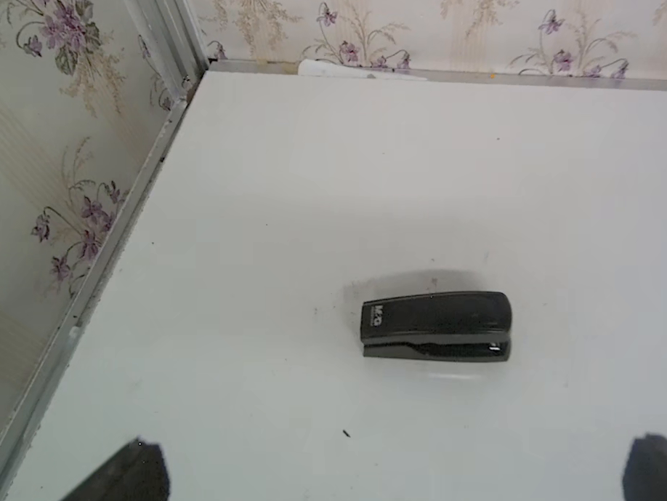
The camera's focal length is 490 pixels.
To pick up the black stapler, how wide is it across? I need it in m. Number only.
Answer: 0.047
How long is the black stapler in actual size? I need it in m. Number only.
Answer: 0.098
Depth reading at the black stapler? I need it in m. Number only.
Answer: 0.314
